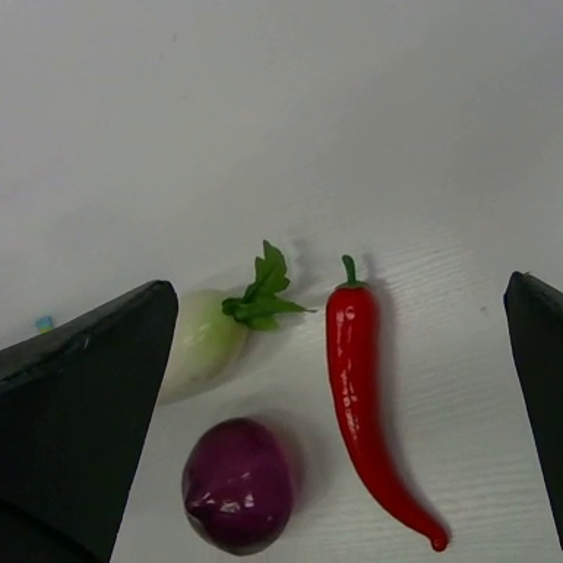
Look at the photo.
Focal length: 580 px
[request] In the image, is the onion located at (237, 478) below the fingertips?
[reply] Yes.
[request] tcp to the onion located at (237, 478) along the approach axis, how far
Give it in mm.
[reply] Close to 16 millimeters.
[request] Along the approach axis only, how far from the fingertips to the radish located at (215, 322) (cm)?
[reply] Around 9.8 centimeters forward.
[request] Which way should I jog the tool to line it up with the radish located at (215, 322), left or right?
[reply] Left, no doubt.
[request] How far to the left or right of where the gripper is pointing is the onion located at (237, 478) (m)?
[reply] Just about 0.065 meters left.
